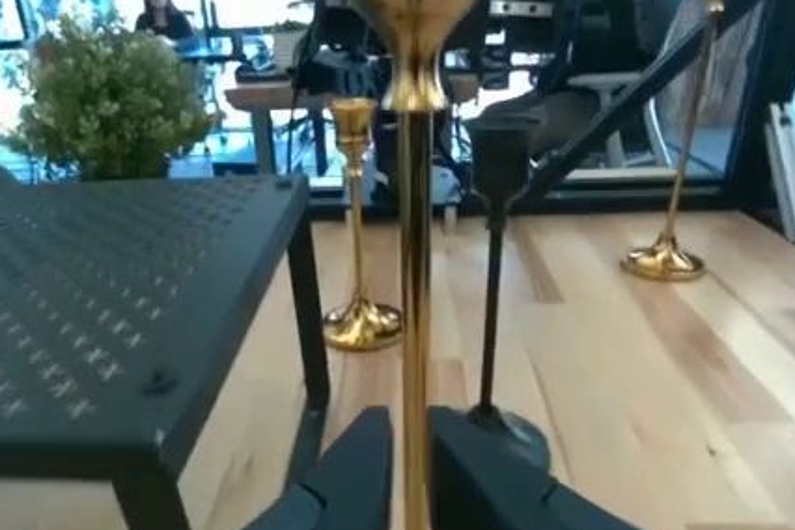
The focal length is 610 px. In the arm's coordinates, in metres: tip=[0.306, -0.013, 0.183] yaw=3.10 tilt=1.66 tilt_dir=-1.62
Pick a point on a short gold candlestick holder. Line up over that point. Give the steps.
Short gold candlestick holder: at (361, 325)
Where the gripper would land: (412, 438)
Gap right in the image ≈ -0.010 m
Gap up in the image ≈ 0.343 m
Image right, in the arm's axes = (cos(yaw), sin(yaw)) = (cos(3.10), sin(3.10)) = (-0.999, 0.042)
Image up, in the arm's axes = (-sin(yaw), cos(yaw)) = (-0.042, -0.999)
Move = gap right × image right + gap up × image up = -0.010 × (-0.999, 0.042) + 0.343 × (-0.042, -0.999) = (-0.004, -0.343) m
New position = tip + move = (0.306, -0.013) + (-0.004, -0.343) = (0.302, -0.356) m
Length of the move = √((-0.004)² + (-0.343)²) = 0.343 m
Already lined up (within 0.02 m)? 0.343 ≥ 0.02, so no
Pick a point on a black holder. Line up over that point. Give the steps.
Black holder: at (497, 131)
Where the gripper would land: (412, 438)
Gap right in the image ≈ 0.051 m
Gap up in the image ≈ 0.160 m
Image right, in the arm's axes = (cos(yaw), sin(yaw)) = (cos(3.10), sin(3.10)) = (-0.999, 0.042)
Image up, in the arm's axes = (-sin(yaw), cos(yaw)) = (-0.042, -0.999)
Move = gap right × image right + gap up × image up = 0.051 × (-0.999, 0.042) + 0.160 × (-0.042, -0.999) = (-0.058, -0.158) m
New position = tip + move = (0.306, -0.013) + (-0.058, -0.158) = (0.248, -0.171) m
Length of the move = √((-0.058)² + (-0.158)²) = 0.168 m
Already lined up (within 0.02 m)? 0.168 ≥ 0.02, so no
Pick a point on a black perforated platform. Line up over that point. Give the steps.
Black perforated platform: at (0, 327)
Where the gripper would land: (412, 438)
Gap right in the image ≈ -0.116 m
Gap up in the image ≈ 0.072 m
Image right, in the arm's axes = (cos(yaw), sin(yaw)) = (cos(3.10), sin(3.10)) = (-0.999, 0.042)
Image up, in the arm's axes = (-sin(yaw), cos(yaw)) = (-0.042, -0.999)
Move = gap right × image right + gap up × image up = -0.116 × (-0.999, 0.042) + 0.072 × (-0.042, -0.999) = (0.113, -0.077) m
New position = tip + move = (0.306, -0.013) + (0.113, -0.077) = (0.419, -0.090) m
Length of the move = √(0.113² + (-0.077)²) = 0.137 m
Already lined up (within 0.02 m)? 0.137 ≥ 0.02, so no
